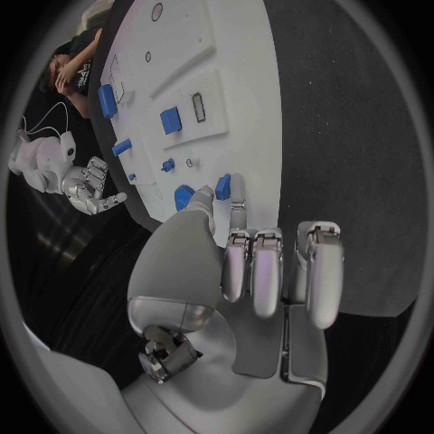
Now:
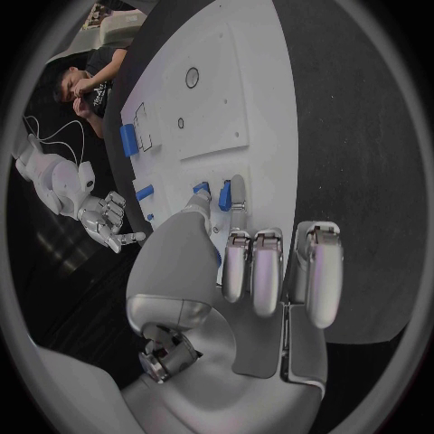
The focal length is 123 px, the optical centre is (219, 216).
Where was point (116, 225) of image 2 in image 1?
[97, 190]
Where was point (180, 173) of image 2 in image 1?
[152, 112]
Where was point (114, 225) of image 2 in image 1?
[96, 190]
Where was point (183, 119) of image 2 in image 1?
[150, 52]
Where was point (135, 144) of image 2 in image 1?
[113, 103]
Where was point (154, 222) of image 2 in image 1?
[137, 183]
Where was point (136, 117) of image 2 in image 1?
[112, 74]
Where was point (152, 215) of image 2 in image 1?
[134, 175]
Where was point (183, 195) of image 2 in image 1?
[157, 137]
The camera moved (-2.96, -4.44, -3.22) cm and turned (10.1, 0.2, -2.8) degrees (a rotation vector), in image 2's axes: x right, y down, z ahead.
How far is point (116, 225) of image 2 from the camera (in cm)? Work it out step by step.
Match in image 1: (97, 190)
Lens distortion: too large to triangulate
Depth ≈ 22.9 cm
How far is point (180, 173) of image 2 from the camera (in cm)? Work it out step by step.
Match in image 1: (152, 112)
Lens distortion: too large to triangulate
Depth ≈ 19.3 cm
